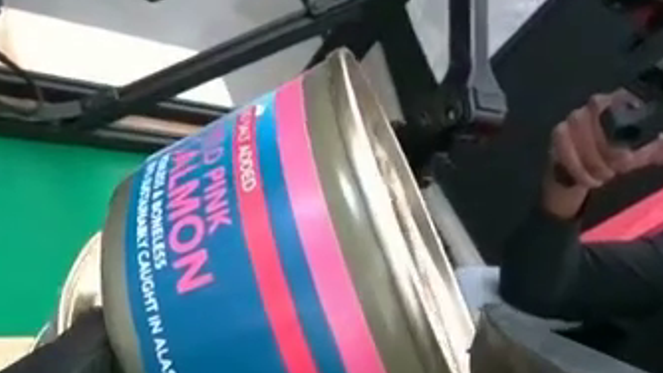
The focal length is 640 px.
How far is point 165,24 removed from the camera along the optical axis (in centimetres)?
212.2

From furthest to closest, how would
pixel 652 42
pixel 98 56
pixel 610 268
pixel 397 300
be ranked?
1. pixel 610 268
2. pixel 98 56
3. pixel 652 42
4. pixel 397 300

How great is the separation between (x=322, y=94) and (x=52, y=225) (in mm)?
470

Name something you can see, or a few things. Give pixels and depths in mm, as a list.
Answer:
- blue-and-pink salmon tin (272, 324): 85 mm

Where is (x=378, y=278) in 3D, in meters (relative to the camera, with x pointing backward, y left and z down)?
(-0.084, -0.006, 0.012)

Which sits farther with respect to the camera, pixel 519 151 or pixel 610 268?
pixel 519 151

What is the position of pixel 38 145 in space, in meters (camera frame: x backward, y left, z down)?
(-0.547, 0.261, -0.037)

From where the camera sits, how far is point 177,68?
57.3 cm

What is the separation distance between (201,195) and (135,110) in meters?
0.511

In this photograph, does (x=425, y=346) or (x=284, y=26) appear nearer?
(x=425, y=346)

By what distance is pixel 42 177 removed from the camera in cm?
52.8

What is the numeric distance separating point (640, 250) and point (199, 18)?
1.822m

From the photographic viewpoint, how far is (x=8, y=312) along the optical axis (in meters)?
0.435

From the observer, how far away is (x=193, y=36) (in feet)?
7.172

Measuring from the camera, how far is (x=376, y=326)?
84mm

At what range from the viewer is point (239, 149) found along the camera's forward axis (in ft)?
0.315

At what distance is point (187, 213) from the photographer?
3.64 inches
